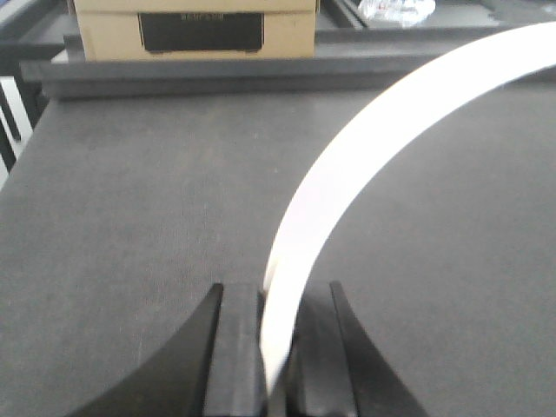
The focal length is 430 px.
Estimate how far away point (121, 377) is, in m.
0.421
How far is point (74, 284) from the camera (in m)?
0.509
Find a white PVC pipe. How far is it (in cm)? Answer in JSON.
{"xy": [347, 174], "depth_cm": 9.3}
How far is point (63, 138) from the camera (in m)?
0.754
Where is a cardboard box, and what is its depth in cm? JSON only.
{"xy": [195, 29], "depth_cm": 83.3}
